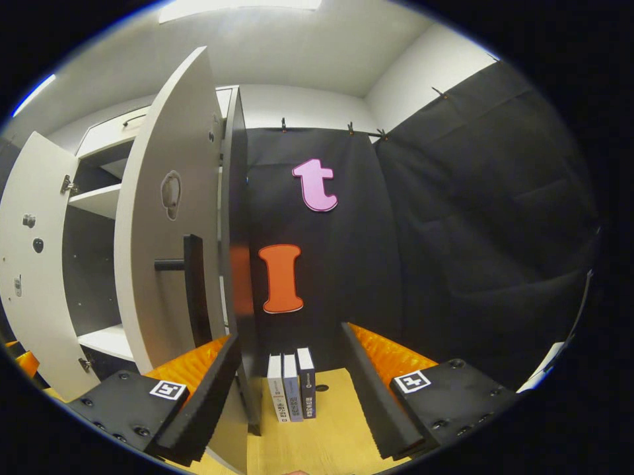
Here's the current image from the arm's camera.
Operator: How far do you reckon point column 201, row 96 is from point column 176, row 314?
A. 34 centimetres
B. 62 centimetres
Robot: A
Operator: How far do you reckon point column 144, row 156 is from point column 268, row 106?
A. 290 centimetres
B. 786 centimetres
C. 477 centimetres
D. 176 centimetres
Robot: D
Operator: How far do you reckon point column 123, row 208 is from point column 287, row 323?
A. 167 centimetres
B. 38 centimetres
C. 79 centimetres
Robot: C
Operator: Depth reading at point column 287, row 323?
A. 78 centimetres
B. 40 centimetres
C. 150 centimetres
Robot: A
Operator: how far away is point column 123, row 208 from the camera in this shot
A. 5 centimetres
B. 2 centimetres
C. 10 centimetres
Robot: C
